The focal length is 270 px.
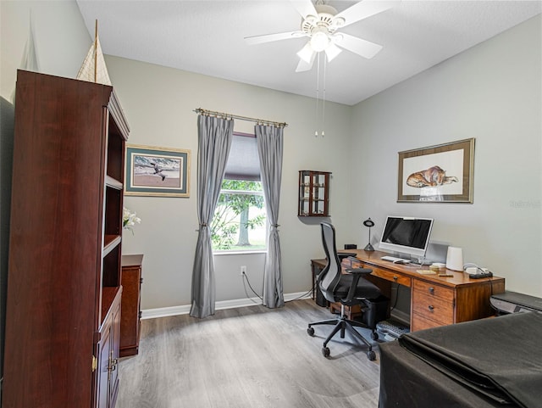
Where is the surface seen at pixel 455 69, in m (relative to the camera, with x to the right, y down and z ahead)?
(1.87, -1.36, 2.70)

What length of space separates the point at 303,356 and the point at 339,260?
0.90m

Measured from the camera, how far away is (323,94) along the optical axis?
12.4 ft

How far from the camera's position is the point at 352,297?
2.41 meters

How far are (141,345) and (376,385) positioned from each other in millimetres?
2051

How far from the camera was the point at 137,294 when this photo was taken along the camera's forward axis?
2252mm

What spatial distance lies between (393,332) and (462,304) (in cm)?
101

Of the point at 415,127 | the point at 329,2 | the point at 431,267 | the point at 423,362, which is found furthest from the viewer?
the point at 415,127

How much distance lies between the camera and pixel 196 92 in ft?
10.7

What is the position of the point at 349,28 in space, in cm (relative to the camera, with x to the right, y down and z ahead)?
(68, -153, 232)

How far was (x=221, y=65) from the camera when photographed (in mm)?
3037

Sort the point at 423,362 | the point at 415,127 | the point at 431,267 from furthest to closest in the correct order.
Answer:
the point at 415,127 → the point at 431,267 → the point at 423,362

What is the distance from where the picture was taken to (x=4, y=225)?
1088 mm

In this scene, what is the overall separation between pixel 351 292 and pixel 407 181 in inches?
63.2

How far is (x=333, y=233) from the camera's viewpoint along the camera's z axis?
239 centimetres

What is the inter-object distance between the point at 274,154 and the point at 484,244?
244 cm

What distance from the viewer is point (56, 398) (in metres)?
1.01

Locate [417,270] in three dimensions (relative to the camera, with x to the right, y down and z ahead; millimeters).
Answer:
(1341, 603, 2430)

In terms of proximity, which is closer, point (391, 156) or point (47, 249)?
point (47, 249)

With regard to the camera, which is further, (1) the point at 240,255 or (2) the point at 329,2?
(1) the point at 240,255

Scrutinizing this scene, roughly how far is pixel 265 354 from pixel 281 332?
449 millimetres

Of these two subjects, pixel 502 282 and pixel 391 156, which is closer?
pixel 502 282

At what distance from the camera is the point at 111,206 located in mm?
1882
